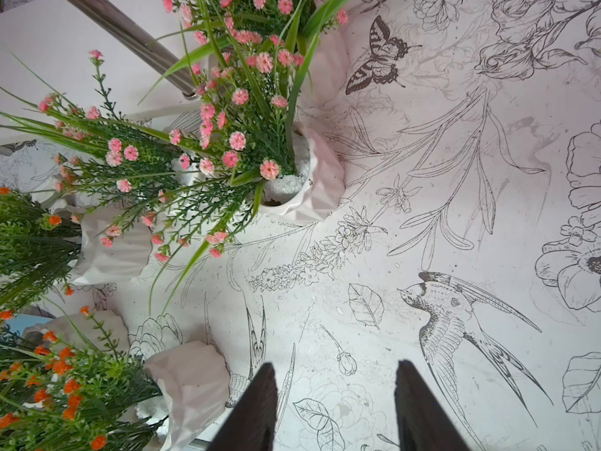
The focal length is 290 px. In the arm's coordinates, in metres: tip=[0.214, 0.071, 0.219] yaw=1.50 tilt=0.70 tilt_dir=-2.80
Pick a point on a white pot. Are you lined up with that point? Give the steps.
White pot: at (186, 369)
Going straight down, the gripper lands at: (403, 304)
Offset right in the picture ~ -0.215 m
Offset up in the picture ~ -0.066 m
Picture right, in the arm's axes = (cos(yaw), sin(yaw)) = (cos(1.50), sin(1.50)) = (0.071, 0.997)
Picture up, in the arm's axes = (-sin(yaw), cos(yaw)) = (-0.997, 0.071)
Move = offset right * picture right + offset up * picture up = -0.215 * (0.071, 0.997) + (-0.066) * (-0.997, 0.071) = (0.051, -0.219) m
Goal = tip + move = (0.214, 0.071) + (0.051, -0.219) = (0.265, -0.148) m
Length of the move = sqrt(0.051**2 + (-0.219)**2) = 0.225 m
Lined up (within 0.02 m)? 0.225 >= 0.02, so no
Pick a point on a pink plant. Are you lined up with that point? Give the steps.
Pink plant: at (268, 167)
Going straight down, the gripper lands at: (403, 304)
Offset right in the picture ~ -0.060 m
Offset up in the picture ~ 0.088 m
Picture right, in the arm's axes = (cos(yaw), sin(yaw)) = (cos(1.50), sin(1.50)) = (0.071, 0.997)
Picture up, in the arm's axes = (-sin(yaw), cos(yaw)) = (-0.997, 0.071)
Move = offset right * picture right + offset up * picture up = -0.060 * (0.071, 0.997) + 0.088 * (-0.997, 0.071) = (-0.092, -0.054) m
Goal = tip + move = (0.214, 0.071) + (-0.092, -0.054) = (0.122, 0.017) m
Length of the move = sqrt((-0.092)**2 + (-0.054)**2) = 0.107 m
Lined up (within 0.02 m)? 0.107 >= 0.02, so no
